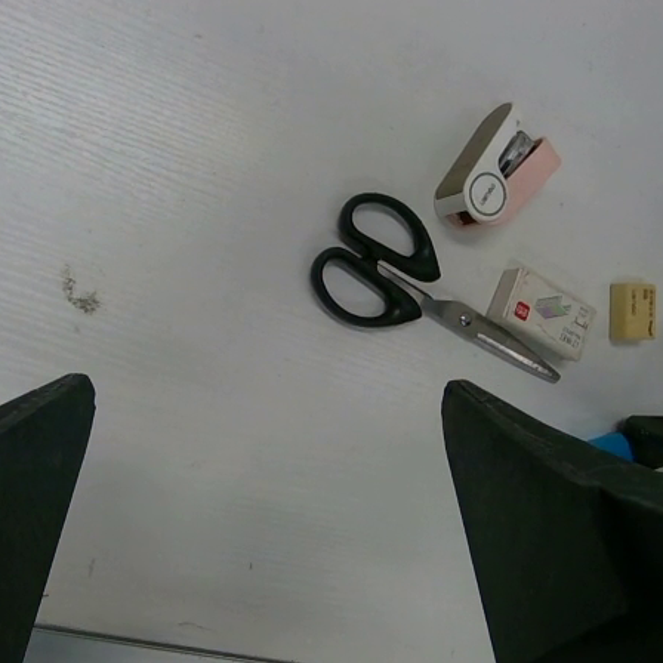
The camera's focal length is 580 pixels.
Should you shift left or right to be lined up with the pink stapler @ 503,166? right
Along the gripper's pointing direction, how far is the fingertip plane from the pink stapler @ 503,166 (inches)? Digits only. 6.3
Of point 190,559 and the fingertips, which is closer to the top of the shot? The fingertips.
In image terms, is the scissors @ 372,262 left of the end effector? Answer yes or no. No.
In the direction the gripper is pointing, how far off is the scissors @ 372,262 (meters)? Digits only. 0.119
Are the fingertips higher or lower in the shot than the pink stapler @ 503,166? Lower.
